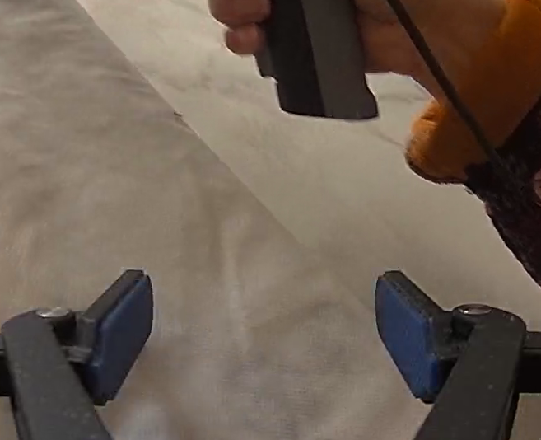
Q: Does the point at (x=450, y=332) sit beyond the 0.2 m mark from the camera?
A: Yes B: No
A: B
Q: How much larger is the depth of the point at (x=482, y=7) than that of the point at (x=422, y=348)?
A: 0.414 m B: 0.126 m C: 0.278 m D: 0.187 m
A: B
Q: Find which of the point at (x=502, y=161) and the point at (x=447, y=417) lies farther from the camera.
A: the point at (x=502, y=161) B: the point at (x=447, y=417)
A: A
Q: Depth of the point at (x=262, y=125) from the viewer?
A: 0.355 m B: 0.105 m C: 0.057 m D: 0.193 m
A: A
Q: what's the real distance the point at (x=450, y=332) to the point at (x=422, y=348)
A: 0.006 m
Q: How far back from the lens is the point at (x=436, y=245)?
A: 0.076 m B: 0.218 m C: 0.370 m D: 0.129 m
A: C
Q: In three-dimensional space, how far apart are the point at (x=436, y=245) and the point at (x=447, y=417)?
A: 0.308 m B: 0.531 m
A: A
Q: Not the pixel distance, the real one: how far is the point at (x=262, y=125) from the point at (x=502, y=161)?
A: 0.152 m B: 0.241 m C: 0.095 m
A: A
